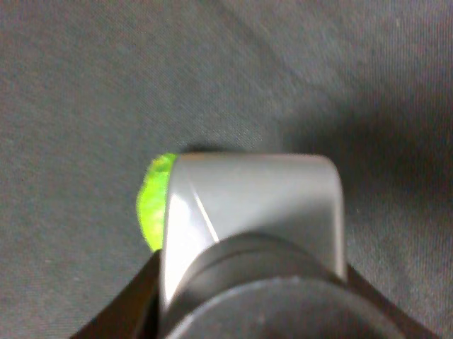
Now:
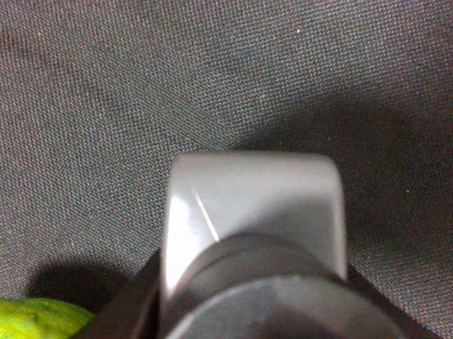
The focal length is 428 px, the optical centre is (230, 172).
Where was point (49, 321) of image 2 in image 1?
hidden
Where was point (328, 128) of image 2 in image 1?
[407, 89]
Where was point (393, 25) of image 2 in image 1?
out of view
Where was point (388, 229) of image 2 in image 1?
[434, 164]
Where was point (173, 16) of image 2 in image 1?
out of view
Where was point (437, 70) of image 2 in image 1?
out of view
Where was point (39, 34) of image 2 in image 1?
out of view
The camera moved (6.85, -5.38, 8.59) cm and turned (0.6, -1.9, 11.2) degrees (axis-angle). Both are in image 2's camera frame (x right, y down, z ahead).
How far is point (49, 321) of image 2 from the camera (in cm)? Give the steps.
In image 1: hidden, so can't triangulate
Depth ≈ 16.2 cm
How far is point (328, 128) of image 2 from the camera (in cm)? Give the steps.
In image 1: (407, 89)
Lens distortion: small
Corrected for the turn = (407, 89) rotated by (-0.6, 1.9, -11.2) degrees = (404, 58)
Disparity in x = 404 − 328 = 76 px
Pixels from centre = 404 − 230 = 174 px
Depth = (focal length × move right − pixels from centre × move ahead) ÷ disparity = (428 × 6.85 − 174 × 8.59) ÷ 76 = (2931.8 − 1494.66) ÷ 76 = 1437.14 ÷ 76 = 18.9 cm
